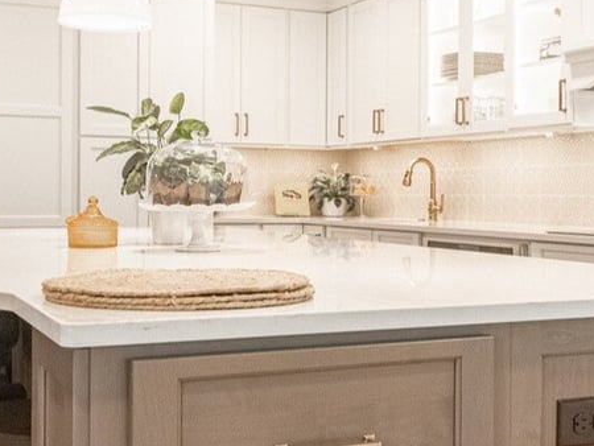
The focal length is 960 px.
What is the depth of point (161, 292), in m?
1.29
